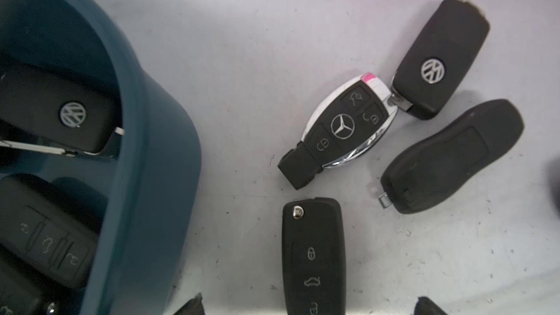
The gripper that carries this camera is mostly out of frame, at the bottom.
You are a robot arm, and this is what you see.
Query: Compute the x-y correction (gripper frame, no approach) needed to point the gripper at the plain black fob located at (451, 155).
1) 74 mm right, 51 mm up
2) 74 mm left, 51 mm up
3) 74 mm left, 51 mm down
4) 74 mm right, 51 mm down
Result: 1)
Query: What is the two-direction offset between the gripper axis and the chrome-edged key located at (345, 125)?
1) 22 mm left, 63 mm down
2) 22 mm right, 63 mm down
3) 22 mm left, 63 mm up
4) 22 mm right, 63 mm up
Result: 4)
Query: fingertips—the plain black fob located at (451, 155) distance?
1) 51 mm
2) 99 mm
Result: 2)
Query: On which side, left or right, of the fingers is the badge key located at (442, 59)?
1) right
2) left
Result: 1)
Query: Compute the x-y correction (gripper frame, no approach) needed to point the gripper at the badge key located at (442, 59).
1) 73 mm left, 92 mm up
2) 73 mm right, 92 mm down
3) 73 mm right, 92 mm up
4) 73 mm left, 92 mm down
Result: 3)
